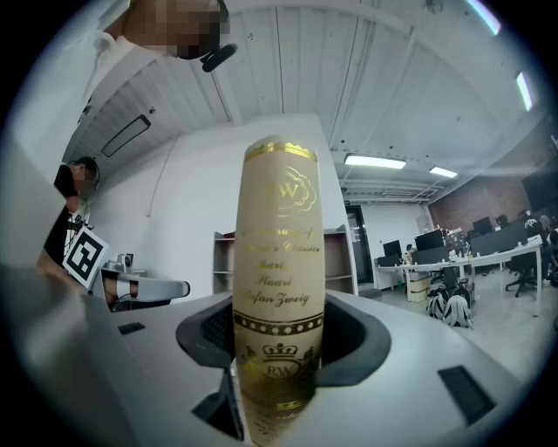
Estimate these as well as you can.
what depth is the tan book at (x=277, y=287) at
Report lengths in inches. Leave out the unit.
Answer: 2.3
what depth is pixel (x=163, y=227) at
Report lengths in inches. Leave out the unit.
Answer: 40.5
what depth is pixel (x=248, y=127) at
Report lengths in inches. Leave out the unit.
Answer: 53.7
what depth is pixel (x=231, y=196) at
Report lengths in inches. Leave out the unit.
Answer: 42.4
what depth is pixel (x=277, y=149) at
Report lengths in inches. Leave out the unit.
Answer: 2.9
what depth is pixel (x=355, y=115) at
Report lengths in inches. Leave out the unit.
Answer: 55.2
